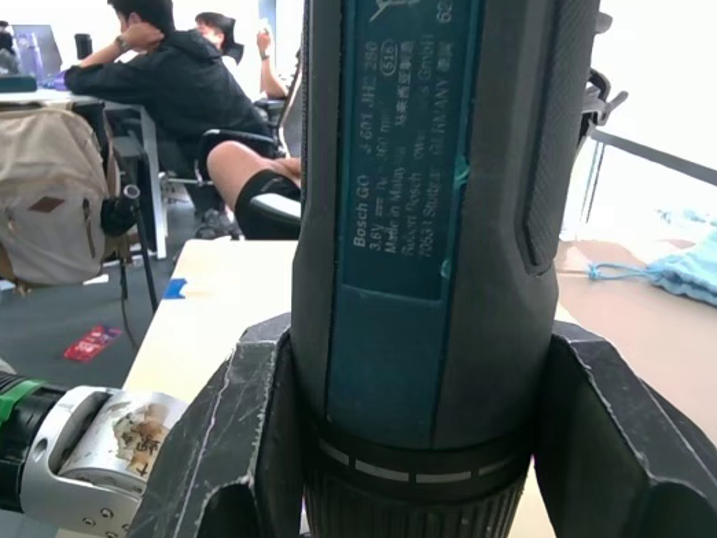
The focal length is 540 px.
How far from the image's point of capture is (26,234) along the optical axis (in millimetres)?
1188

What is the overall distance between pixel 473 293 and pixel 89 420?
229mm

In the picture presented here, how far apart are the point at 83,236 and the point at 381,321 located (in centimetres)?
134.0

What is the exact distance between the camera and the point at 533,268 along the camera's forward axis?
0.215 feet

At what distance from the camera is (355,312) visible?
0.07m

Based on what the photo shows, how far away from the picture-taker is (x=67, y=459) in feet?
0.74

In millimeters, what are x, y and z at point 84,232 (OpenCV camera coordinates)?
(-619, -82, 1247)

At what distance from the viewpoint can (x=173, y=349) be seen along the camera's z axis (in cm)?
42.6

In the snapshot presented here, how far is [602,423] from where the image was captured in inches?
2.48

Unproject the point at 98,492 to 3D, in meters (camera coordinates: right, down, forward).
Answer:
(-0.102, 0.088, 0.216)

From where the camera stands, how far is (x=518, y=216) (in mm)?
62

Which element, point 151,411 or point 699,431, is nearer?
point 699,431

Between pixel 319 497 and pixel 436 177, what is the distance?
0.174 ft

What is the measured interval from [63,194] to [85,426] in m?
1.09

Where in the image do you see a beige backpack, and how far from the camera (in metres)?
(29, 198), 1.150 metres

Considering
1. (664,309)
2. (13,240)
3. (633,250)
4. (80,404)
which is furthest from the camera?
(13,240)

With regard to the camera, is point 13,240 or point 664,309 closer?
point 664,309

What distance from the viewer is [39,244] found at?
47.76 inches
